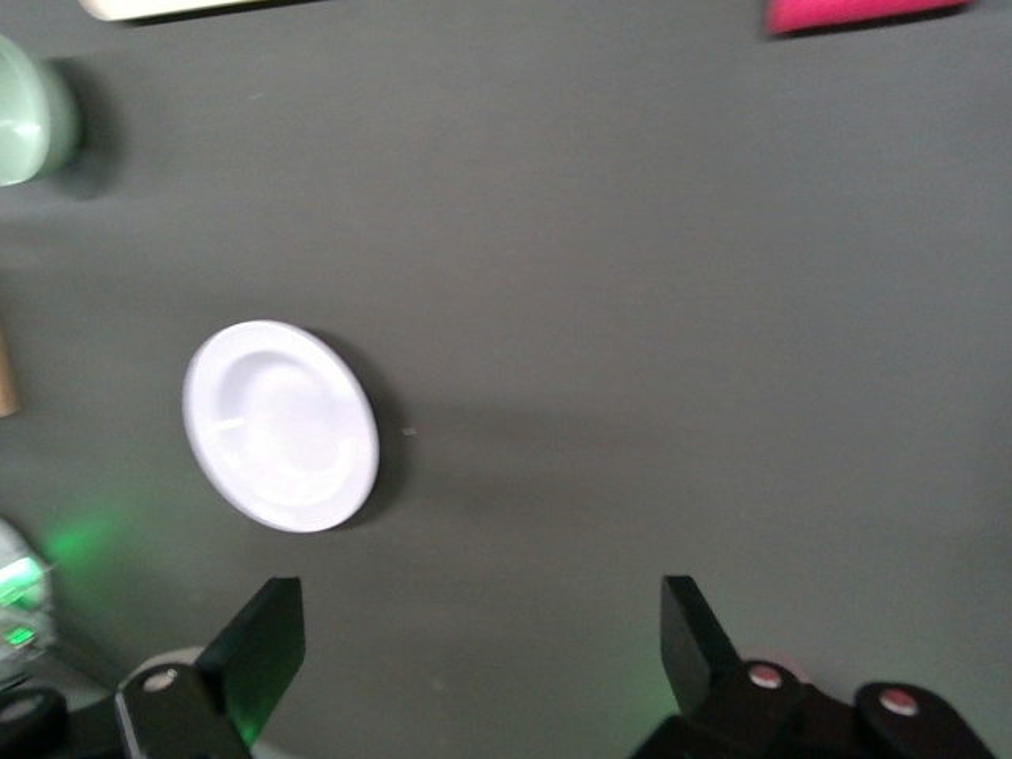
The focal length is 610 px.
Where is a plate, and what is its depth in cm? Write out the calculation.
Location: (279, 419)
Edges: (231, 328), (330, 526)
Apparent size = sqrt((330 - 231)^2 + (526 - 328)^2) = 221 px
True size: about 21.8 cm
Distance from the camera = focal length * true size / apparent size = 610 * 21.8 / 221 = 60.2 cm
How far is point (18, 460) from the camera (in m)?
0.82
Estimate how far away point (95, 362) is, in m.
0.72
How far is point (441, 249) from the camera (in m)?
0.53
